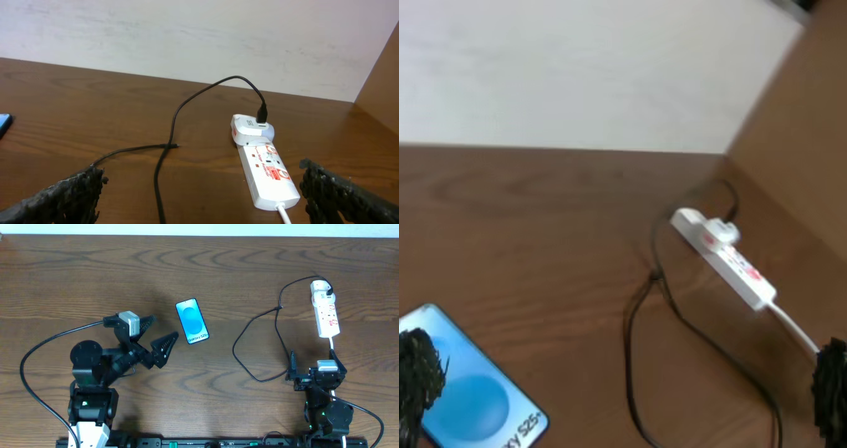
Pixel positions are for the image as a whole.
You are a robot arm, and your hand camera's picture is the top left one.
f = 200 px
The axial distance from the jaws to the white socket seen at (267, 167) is 16.7 cm.
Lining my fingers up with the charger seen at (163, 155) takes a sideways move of 5.7 cm to the left.
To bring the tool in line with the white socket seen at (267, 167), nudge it right.
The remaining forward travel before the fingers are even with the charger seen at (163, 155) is 19.8 cm.
